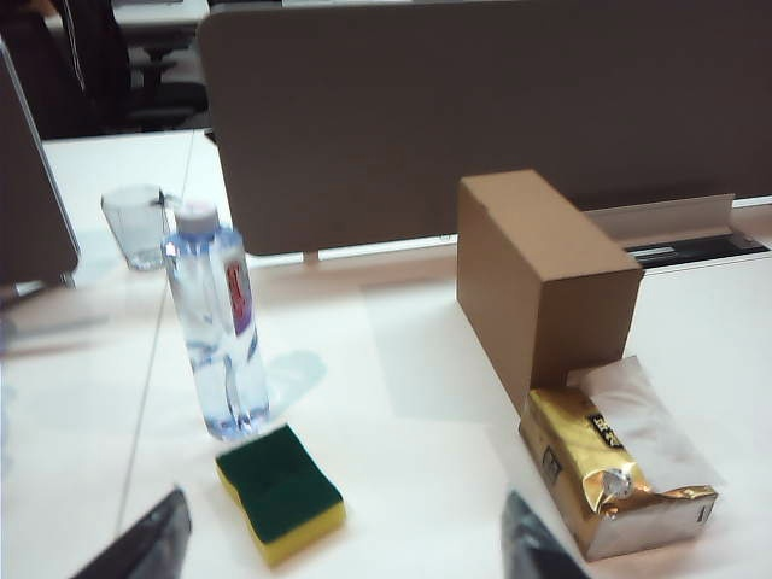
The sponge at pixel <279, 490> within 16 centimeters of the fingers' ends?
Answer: no
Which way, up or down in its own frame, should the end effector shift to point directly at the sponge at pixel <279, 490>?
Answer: down
